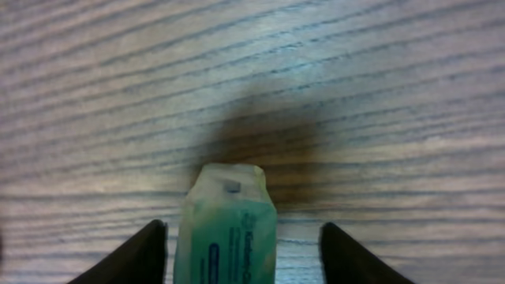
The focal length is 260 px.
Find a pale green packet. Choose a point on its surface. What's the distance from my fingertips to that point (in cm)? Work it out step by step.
Where the fingertips would meet: pixel (249, 235), depth ≈ 9.5 cm
Pale green packet: pixel (225, 253), depth ≈ 6.7 cm
Ahead = object depth - fingertip depth = 6.7 - 9.5 = -2.8 cm
Right of the fingertips ≈ -0.6 cm
Down from the fingertips ≈ -0.5 cm
Straight-line distance = √(ahead² + right² + down²) = √((-2.8)² + (-0.6)² + (-0.5)²) = 2.9 cm
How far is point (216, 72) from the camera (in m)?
0.11
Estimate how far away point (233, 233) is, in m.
0.07
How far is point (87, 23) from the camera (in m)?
0.12
